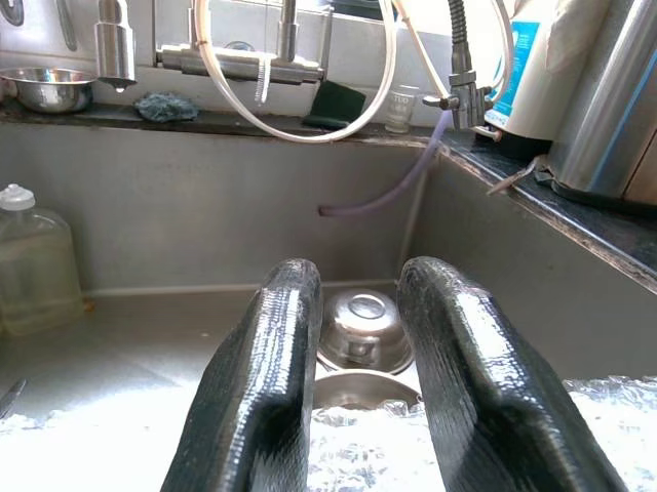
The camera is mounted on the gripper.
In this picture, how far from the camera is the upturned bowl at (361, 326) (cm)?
about 49.5 centimeters
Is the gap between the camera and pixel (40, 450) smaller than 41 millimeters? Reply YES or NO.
NO
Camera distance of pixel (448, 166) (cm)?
about 51.2 centimeters
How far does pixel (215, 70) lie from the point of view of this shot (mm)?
about 430 millimeters
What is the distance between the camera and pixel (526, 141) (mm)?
about 496 millimeters
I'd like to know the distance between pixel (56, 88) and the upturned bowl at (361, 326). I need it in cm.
about 41.7 centimeters
